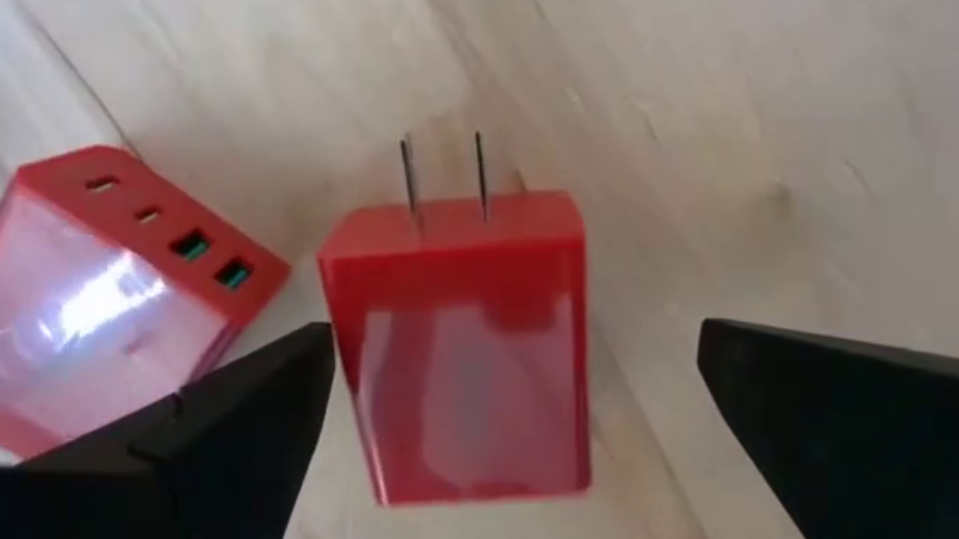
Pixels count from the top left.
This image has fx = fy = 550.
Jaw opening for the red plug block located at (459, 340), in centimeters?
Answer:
4.3 centimeters.
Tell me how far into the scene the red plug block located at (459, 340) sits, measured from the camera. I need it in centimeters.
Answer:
9.5 centimeters.
